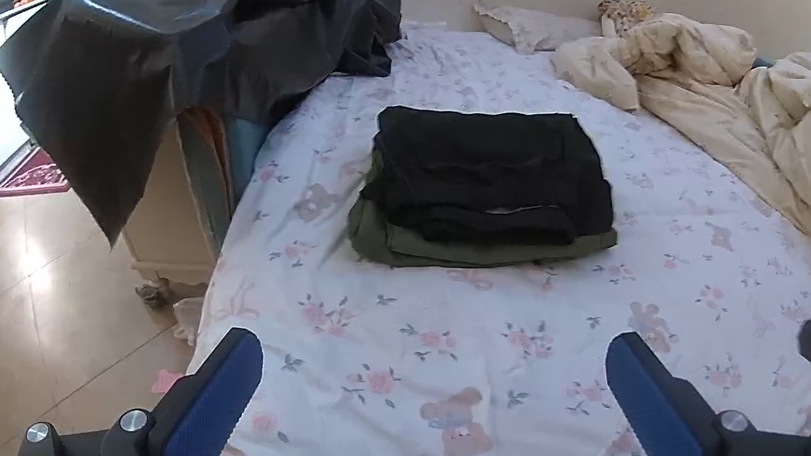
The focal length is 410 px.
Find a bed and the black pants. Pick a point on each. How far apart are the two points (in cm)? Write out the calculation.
Bed: at (431, 454), depth ≈ 27.1 cm
Black pants: at (490, 177), depth ≈ 47.1 cm
Difference across the image ≈ 23.6 cm
Depth difference = 47.1 - 27.1 = 20.0 cm
Straight-line distance = √(difference across the image² + depth difference²) = √(23.6² + 20.0²) = 30.9 cm
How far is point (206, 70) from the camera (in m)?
0.352
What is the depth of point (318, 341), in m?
0.339
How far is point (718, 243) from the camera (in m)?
0.513
